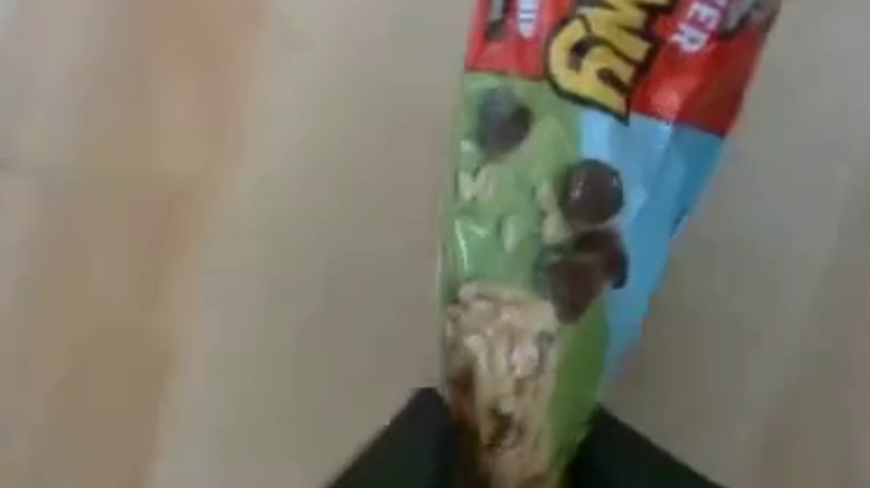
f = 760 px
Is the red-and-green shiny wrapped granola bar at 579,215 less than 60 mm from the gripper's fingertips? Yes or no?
yes
